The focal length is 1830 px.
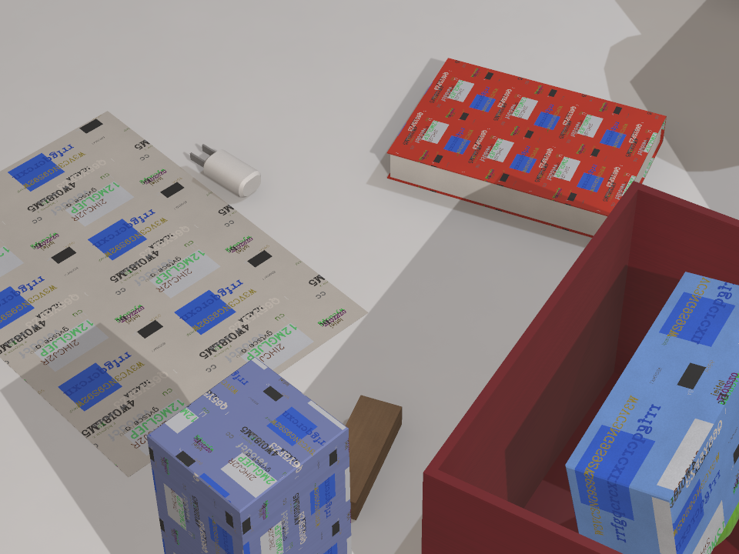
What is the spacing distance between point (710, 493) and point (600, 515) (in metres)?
0.063

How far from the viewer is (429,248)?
4.306ft

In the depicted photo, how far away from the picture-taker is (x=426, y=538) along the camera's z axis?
993mm

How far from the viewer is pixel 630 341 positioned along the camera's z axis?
1.196m

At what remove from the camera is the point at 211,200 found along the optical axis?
1349 millimetres

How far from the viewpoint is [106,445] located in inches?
46.75

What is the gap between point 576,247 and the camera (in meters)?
1.312

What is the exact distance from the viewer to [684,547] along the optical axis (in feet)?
3.237

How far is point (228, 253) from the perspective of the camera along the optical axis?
1310mm

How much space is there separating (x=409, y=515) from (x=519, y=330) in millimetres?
176

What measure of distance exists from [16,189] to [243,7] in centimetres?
27.1

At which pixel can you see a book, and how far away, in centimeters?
(525, 147), 134.9 centimeters

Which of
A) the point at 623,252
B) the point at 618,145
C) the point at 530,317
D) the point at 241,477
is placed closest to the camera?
the point at 241,477

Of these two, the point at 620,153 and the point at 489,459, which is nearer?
the point at 489,459

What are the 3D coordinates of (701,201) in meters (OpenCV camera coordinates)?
(0.244, -0.056, 1.345)

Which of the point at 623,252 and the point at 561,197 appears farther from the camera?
the point at 561,197

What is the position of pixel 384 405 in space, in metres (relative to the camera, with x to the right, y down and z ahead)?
(0.010, 0.083, 1.186)

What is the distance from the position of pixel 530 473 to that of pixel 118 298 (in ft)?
1.086
